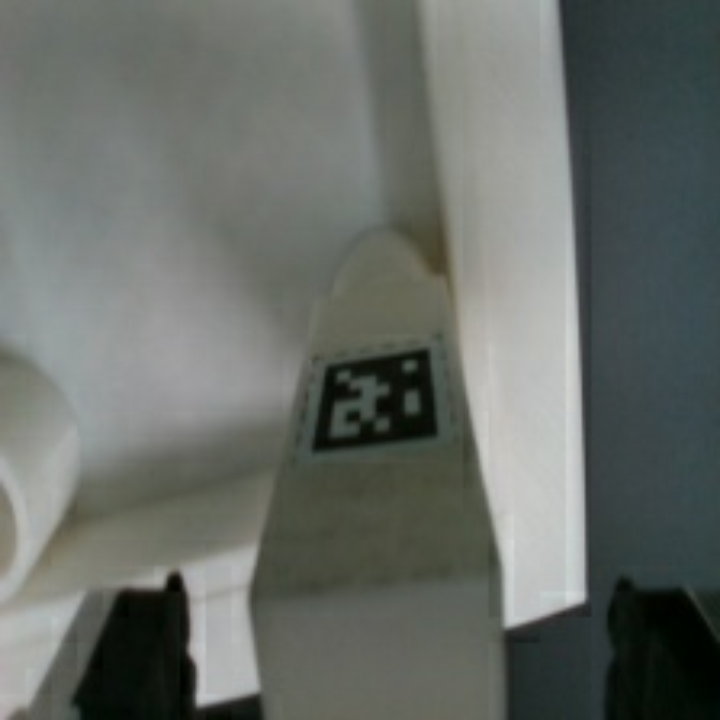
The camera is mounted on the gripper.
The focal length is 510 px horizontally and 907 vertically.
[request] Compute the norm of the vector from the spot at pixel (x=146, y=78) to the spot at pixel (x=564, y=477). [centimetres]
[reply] 12 cm.
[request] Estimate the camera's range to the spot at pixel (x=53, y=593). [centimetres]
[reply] 15 cm.
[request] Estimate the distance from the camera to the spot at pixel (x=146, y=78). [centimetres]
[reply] 14 cm.
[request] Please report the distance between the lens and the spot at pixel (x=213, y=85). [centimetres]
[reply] 14 cm.
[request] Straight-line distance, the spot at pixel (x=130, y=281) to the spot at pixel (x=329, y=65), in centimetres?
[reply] 7 cm.
